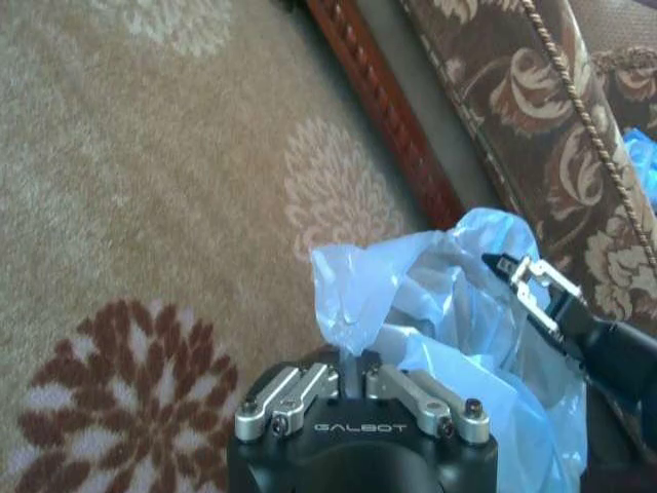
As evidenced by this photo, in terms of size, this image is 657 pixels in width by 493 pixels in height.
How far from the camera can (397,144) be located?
79.8 cm

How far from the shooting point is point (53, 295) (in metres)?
0.317

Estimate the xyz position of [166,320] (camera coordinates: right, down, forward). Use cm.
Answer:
(-19.4, 6.2, 38.8)

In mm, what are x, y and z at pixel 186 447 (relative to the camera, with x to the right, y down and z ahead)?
(-160, 160, 360)

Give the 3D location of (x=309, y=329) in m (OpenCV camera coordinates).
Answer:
(-0.039, 0.096, 0.543)

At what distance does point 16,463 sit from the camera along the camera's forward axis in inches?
10.54

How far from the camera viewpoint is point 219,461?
37.9 centimetres

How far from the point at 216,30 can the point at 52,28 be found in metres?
0.267

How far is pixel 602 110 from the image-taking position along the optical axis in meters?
0.628

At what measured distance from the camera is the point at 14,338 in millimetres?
289

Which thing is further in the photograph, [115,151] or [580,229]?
[580,229]

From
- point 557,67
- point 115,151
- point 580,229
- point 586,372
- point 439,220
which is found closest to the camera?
point 586,372

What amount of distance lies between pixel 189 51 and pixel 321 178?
29.4 centimetres

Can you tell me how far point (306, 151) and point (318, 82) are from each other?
0.672 ft

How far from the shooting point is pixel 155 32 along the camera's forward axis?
0.503m

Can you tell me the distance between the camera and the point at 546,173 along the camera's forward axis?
656 millimetres

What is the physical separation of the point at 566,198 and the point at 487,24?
305 mm

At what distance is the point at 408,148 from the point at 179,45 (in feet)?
1.644

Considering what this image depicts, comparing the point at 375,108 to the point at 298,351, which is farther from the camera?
the point at 375,108

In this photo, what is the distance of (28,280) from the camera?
1.007 ft

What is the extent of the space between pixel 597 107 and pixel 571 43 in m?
0.106

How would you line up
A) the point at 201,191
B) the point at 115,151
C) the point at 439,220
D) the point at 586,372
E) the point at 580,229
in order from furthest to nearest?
the point at 439,220 → the point at 580,229 → the point at 201,191 → the point at 115,151 → the point at 586,372

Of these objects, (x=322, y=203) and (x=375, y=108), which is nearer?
(x=322, y=203)
